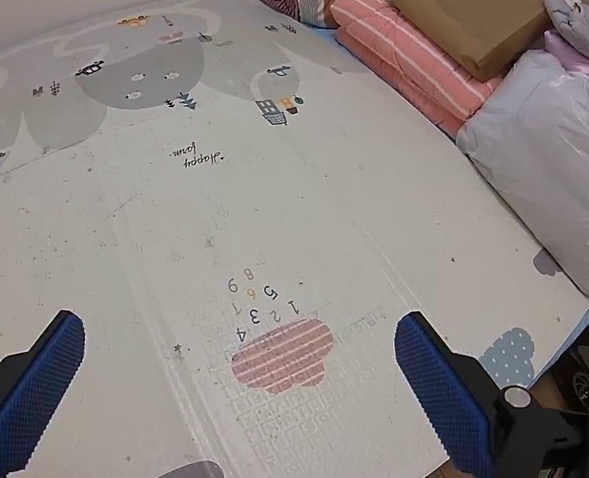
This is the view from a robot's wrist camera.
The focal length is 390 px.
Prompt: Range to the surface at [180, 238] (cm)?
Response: Depth: 66.6 cm.

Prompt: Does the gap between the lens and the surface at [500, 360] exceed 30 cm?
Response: yes

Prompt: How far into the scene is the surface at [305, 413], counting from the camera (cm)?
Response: The depth is 51.8 cm.

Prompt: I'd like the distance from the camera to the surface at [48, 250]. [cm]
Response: I'd estimate 61.3 cm.

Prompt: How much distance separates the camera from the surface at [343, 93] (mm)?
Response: Maybe 969 mm.

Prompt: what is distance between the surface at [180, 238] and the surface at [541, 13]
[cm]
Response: Best guess: 94.0 cm.

